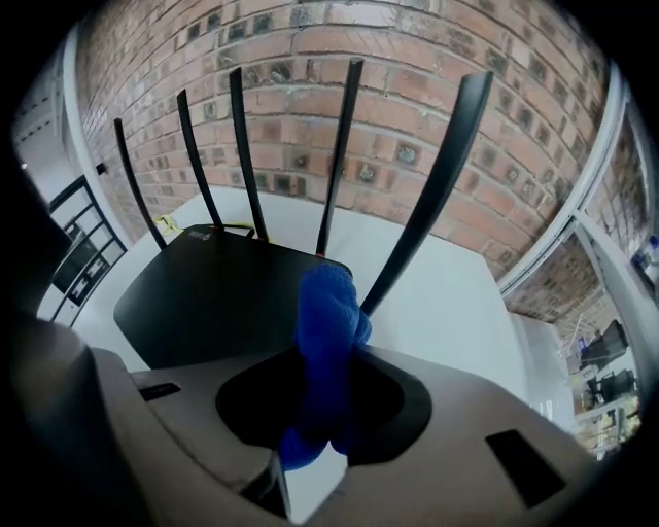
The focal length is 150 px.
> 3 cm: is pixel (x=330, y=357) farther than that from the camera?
Yes
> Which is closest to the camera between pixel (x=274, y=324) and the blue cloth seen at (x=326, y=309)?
Should be the blue cloth seen at (x=326, y=309).
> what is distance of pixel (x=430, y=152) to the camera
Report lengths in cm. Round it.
About 23 cm.
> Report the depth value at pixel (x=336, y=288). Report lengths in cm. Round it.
Looks like 11 cm.
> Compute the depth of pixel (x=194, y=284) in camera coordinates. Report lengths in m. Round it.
About 0.13 m from the camera.
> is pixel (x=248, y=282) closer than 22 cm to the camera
Yes
